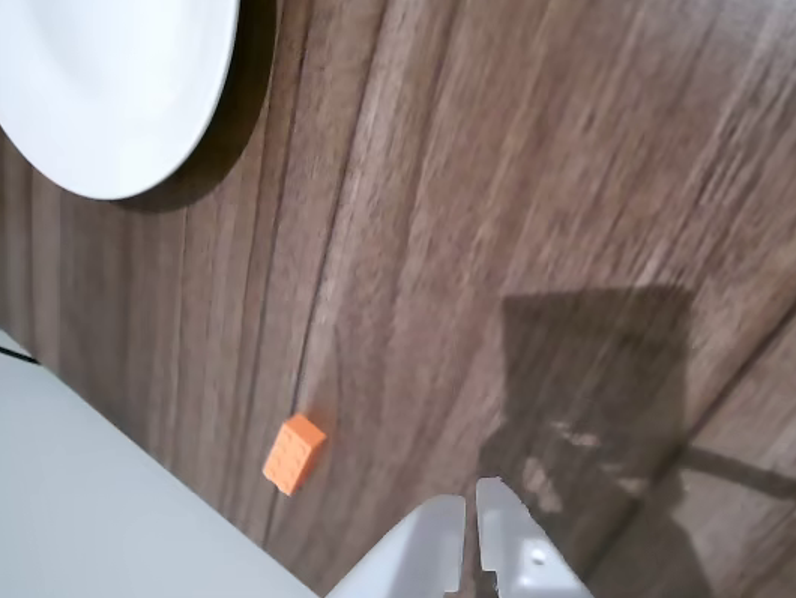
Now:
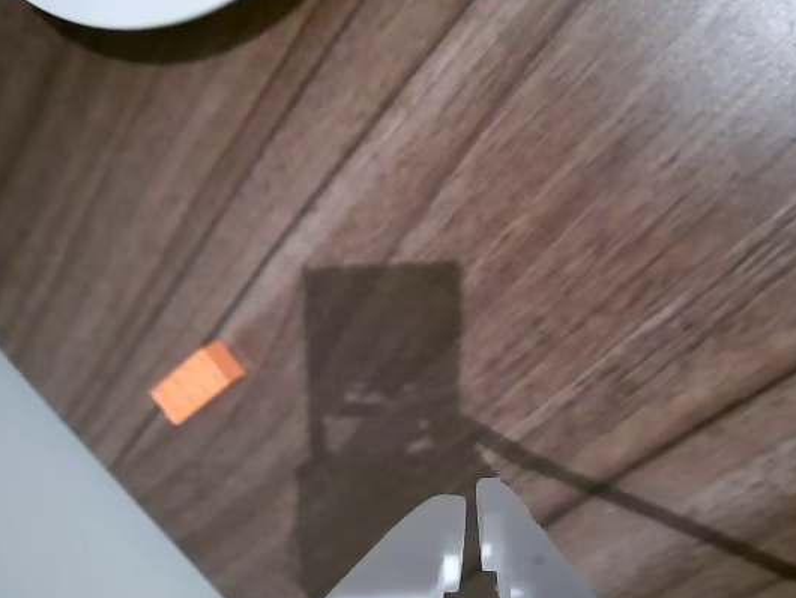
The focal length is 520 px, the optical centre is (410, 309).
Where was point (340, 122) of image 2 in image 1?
[316, 200]
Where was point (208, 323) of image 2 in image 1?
[286, 401]
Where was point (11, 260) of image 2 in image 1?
[150, 391]
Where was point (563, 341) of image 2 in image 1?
[567, 327]
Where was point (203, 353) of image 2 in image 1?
[287, 428]
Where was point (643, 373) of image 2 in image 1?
[656, 335]
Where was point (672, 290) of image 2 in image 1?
[647, 243]
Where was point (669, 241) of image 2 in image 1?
[623, 196]
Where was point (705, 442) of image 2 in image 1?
[752, 389]
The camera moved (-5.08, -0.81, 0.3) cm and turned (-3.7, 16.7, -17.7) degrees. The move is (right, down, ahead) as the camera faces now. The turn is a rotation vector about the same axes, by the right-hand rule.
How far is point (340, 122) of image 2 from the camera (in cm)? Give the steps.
Match in image 1: (316, 200)
Lens distortion: small
Without the rotation = (316, 200) rotated by (3.7, -16.7, 17.7) degrees = (194, 102)
Shift in x = 194 - 340 = -146 px
Pixels from centre = 194 - 410 = -216 px
Depth = (focal length * move right - pixels from centre * move ahead) / shift = (520 * (-5.08) - (-216) * 0.3) / (-146) = (-2641.6 - (-64.8)) / (-146) = -2576.8 / (-146) = 17.6 cm
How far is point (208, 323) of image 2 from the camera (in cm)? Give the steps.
Match in image 1: (286, 401)
Lens distortion: small
Without the rotation = (286, 401) rotated by (3.7, -16.7, 17.7) degrees = (92, 304)
Shift in x = 92 - 208 = -116 px
Pixels from centre = 92 - 410 = -318 px
Depth = (focal length * move right - pixels from centre * move ahead) / shift = (520 * (-5.08) - (-318) * 0.3) / (-116) = (-2641.6 - (-95.4)) / (-116) = -2546.2 / (-116) = 21.9 cm
